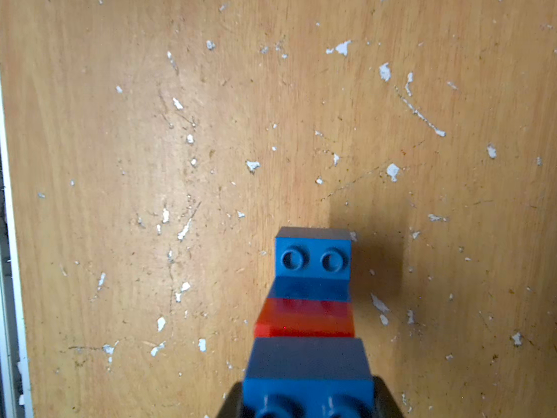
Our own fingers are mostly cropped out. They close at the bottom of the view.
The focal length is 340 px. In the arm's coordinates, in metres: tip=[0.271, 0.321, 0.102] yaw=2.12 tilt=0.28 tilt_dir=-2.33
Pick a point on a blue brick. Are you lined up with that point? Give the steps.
Blue brick: pixel (308, 386)
Going straight down, the gripper lands at: (299, 399)
Error right in the image ≈ 0.003 m
Error up in the image ≈ 0.017 m
Image right, in the arm's axes = (cos(yaw), sin(yaw)) = (cos(2.12), sin(2.12)) = (-0.522, 0.853)
Image up, in the arm's axes = (-sin(yaw), cos(yaw)) = (-0.853, -0.522)
Move = error right × image right + error up × image up = 0.003 × (-0.522, 0.853) + 0.017 × (-0.853, -0.522) = (-0.016, -0.006) m
New position = tip + move = (0.271, 0.321) + (-0.016, -0.006) = (0.255, 0.315) m
Length of the move = √((-0.016)² + (-0.006)²) = 0.017 m
Lined up (within 0.02 m)? 0.017 < 0.02, so yes
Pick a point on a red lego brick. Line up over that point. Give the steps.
Red lego brick: pixel (288, 317)
Going straight down, the gripper lands at: (299, 399)
Error right in the image ≈ -0.005 m
Error up in the image ≈ 0.017 m
Image right, in the arm's axes = (cos(yaw), sin(yaw)) = (cos(2.12), sin(2.12)) = (-0.522, 0.853)
Image up, in the arm's axes = (-sin(yaw), cos(yaw)) = (-0.853, -0.522)
Move = error right × image right + error up × image up = -0.005 × (-0.522, 0.853) + 0.017 × (-0.853, -0.522) = (-0.012, -0.013) m
New position = tip + move = (0.271, 0.321) + (-0.012, -0.013) = (0.259, 0.308) m
Length of the move = √((-0.012)² + (-0.013)²) = 0.018 m
Lined up to begin with (within 0.02 m)? 0.018 < 0.02, so yes
